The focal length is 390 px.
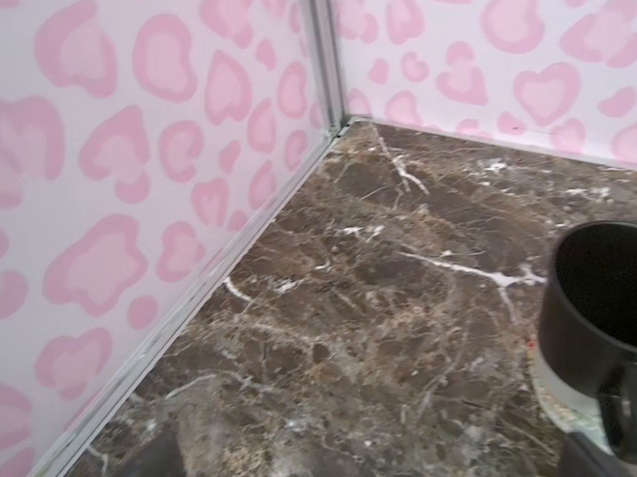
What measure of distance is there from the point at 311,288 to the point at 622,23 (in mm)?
402

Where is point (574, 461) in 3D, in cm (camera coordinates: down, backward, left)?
(4.8, -8.2, -5.8)

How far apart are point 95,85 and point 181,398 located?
247 millimetres

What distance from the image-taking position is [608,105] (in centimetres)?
40.5

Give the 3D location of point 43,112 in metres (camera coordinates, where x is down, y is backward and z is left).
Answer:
(-0.087, -0.311, 0.198)

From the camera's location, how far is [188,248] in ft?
1.497

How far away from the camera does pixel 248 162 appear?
1.650ft

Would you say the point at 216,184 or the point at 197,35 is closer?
the point at 197,35

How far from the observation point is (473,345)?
0.307m

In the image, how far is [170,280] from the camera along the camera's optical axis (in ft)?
1.464

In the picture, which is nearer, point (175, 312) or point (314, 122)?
point (175, 312)

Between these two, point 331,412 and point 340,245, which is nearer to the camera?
point 331,412

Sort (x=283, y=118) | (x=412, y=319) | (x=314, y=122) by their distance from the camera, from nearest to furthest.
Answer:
1. (x=412, y=319)
2. (x=283, y=118)
3. (x=314, y=122)

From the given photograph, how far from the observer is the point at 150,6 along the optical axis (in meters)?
0.353

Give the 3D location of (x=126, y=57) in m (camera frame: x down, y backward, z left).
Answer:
(-0.143, -0.349, 0.160)

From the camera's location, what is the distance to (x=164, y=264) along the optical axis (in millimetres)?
435

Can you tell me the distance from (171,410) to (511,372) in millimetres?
271

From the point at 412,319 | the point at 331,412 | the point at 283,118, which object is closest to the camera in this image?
the point at 331,412

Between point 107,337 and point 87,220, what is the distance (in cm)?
11.1

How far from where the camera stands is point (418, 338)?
1.058 ft

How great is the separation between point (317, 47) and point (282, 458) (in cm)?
46.5

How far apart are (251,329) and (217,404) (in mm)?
65

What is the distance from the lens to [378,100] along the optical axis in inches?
22.44
